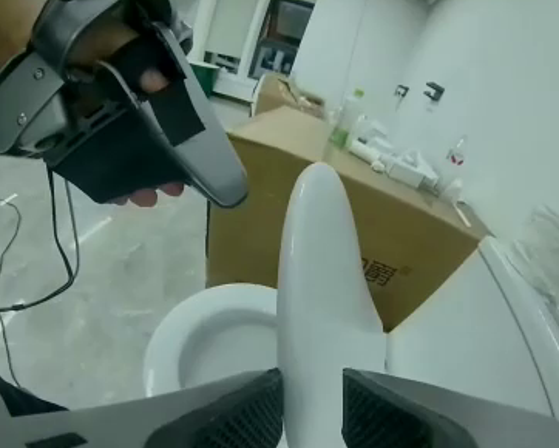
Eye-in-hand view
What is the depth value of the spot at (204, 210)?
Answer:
134.3 centimeters.
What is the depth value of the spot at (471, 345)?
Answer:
22.4 centimeters.
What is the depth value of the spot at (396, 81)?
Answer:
293.1 centimeters.
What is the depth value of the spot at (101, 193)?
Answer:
13.5 centimeters.
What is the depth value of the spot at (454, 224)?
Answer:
49.2 centimeters.
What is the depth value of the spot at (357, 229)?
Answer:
56.7 centimeters.
